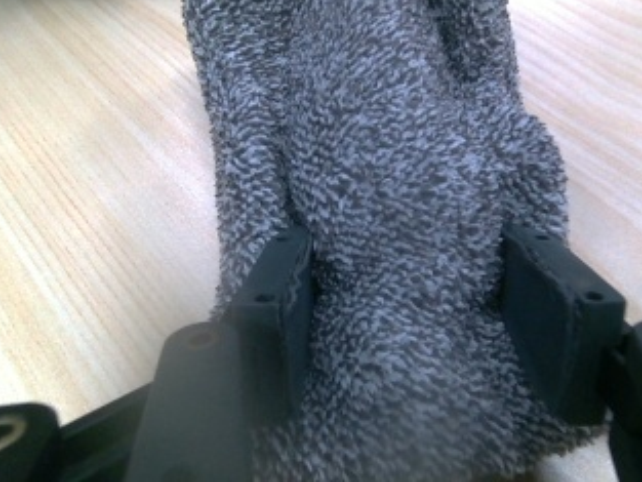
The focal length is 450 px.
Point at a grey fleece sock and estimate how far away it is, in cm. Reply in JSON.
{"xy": [382, 146], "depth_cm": 9.4}
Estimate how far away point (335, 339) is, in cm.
8.4
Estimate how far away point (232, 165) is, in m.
0.100
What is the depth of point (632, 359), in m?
0.064
